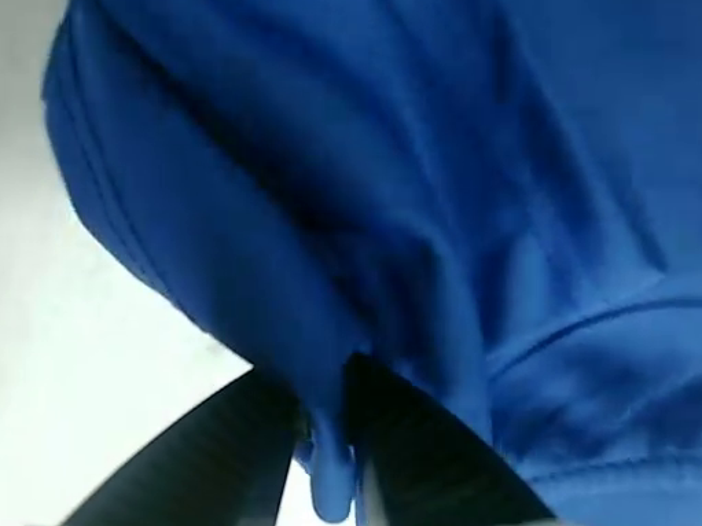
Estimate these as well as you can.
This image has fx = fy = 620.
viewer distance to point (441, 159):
0.135 meters.
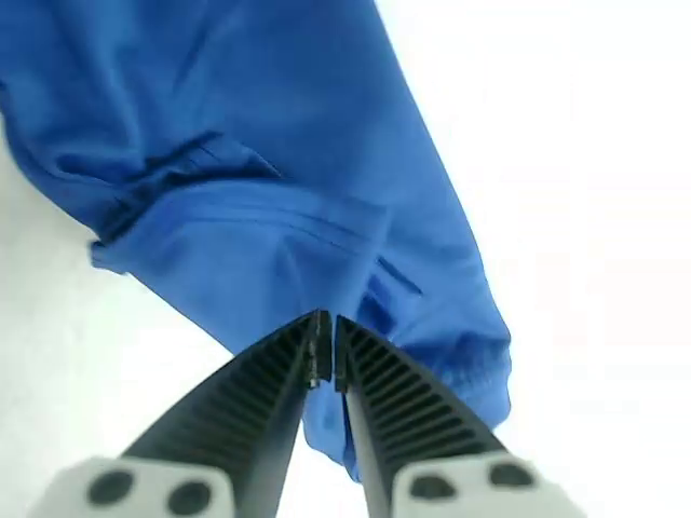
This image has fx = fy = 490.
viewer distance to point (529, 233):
0.221 meters.
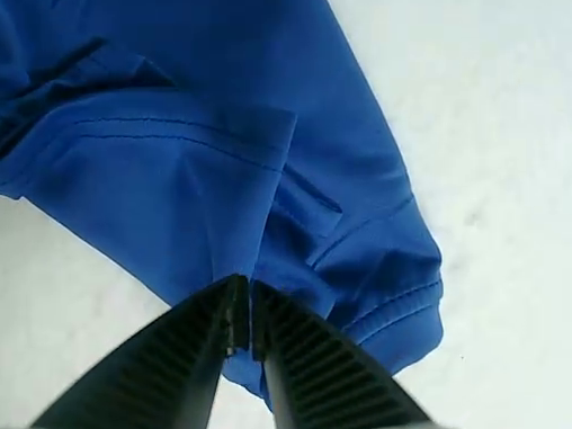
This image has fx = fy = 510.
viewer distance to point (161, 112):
0.179 meters.
